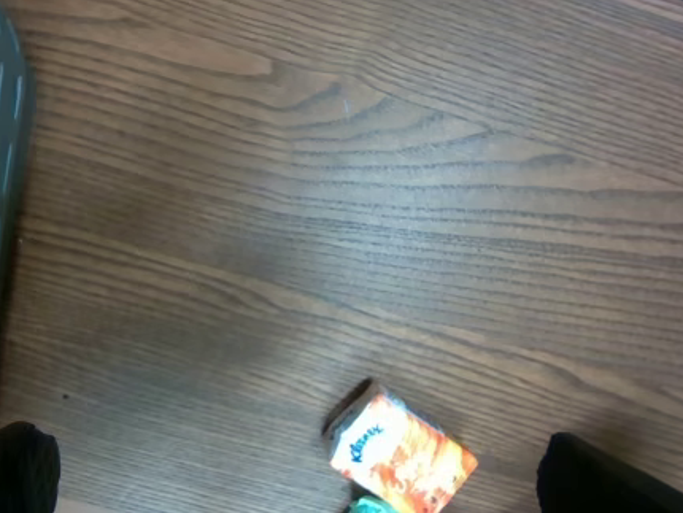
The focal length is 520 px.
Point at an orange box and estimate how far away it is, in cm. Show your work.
Pixel: (394, 453)
Edge pixels: (341, 414), (452, 497)
Size in the image = sqrt((452 - 341)**2 + (497 - 414)**2) = 139 px
Real size ~ 8.0 cm
Depth = focal length * real size / size in the image = 520 * 8.0 / 139 = 29.9 cm
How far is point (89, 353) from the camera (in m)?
0.305
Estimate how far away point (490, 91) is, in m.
0.300
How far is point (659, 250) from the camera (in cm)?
31.6
